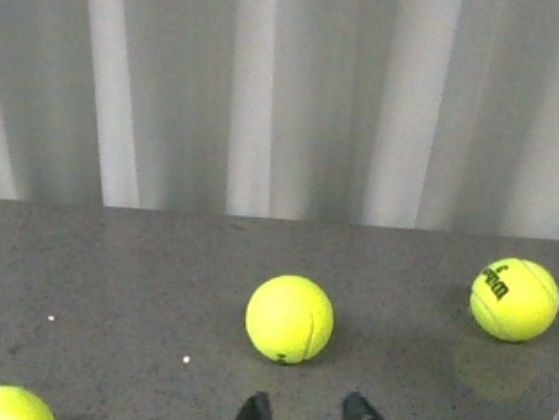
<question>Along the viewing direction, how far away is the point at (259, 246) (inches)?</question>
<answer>28.1</answer>
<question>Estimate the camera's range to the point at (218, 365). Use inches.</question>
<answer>21.0</answer>
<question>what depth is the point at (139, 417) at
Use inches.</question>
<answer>18.6</answer>
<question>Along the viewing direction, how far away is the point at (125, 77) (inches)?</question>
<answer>26.6</answer>
